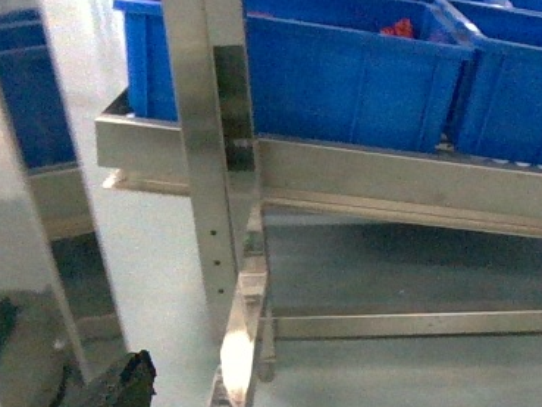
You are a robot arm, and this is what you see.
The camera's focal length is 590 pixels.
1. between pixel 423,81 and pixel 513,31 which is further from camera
Pixel 513,31
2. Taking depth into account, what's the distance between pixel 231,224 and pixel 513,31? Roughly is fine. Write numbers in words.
Sixty-eight centimetres
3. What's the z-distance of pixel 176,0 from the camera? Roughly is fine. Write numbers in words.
Sixty-eight centimetres
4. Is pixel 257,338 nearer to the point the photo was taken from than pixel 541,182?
Yes
